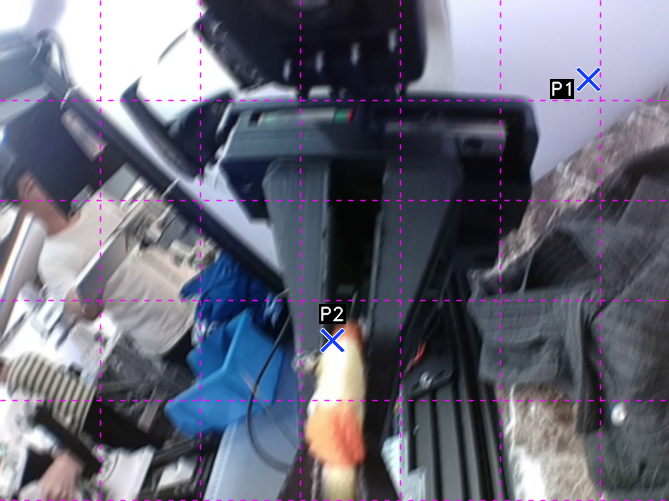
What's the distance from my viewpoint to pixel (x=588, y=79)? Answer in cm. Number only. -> 49.2
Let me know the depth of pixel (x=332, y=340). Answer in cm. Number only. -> 10.4
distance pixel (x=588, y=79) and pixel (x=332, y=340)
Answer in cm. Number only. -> 60.0
